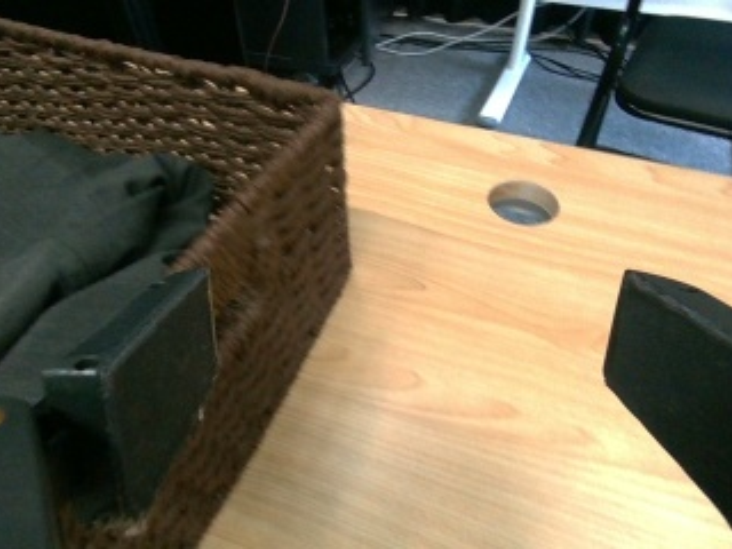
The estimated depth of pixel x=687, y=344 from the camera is 75 millimetres.
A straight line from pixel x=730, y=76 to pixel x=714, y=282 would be 723 millimetres long.
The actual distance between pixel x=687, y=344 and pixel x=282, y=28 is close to 1603 millimetres.
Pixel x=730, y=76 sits 817 millimetres from the camera.
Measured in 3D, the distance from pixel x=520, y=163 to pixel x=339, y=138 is 206 millimetres.
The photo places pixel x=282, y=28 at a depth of 1465 millimetres.
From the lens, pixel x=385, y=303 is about 297 millimetres away.
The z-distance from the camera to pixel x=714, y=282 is 303 millimetres.
